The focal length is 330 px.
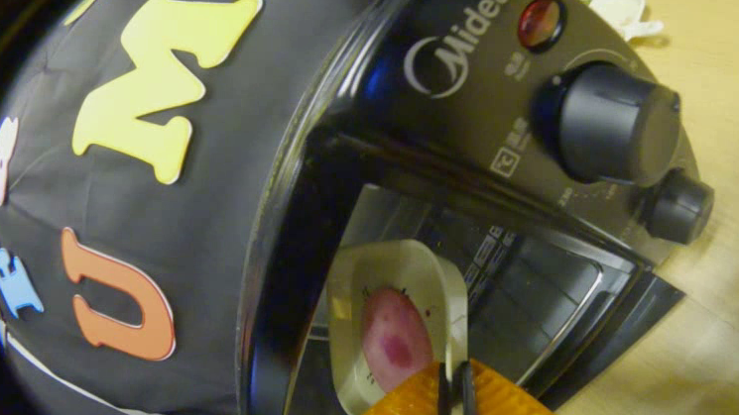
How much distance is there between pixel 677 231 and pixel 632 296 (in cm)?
6.2

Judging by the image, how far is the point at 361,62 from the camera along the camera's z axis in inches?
2.03

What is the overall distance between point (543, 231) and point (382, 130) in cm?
6.0

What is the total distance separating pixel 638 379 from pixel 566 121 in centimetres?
18.7

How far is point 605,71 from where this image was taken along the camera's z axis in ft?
0.180

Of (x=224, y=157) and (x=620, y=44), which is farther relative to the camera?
(x=224, y=157)

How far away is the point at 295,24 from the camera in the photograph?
400 millimetres

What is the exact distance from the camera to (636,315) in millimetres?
115

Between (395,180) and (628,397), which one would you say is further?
(628,397)

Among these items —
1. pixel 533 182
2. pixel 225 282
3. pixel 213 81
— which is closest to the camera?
pixel 533 182

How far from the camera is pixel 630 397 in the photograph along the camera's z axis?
0.110m

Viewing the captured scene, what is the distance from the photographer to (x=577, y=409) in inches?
5.45

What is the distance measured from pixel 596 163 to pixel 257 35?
49.7cm

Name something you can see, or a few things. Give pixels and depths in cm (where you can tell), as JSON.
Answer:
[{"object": "pink food slice", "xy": [394, 341]}, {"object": "white divided tray", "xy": [621, 11]}, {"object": "black electric oven", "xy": [447, 125], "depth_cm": 5.9}, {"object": "white plate", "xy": [398, 273]}]

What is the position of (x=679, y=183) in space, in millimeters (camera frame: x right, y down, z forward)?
(119, -16, 81)

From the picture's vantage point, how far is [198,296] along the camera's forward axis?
51.6 centimetres

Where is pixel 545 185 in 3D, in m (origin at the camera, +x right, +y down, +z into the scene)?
(0.044, -0.007, 0.072)

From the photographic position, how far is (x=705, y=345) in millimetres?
82
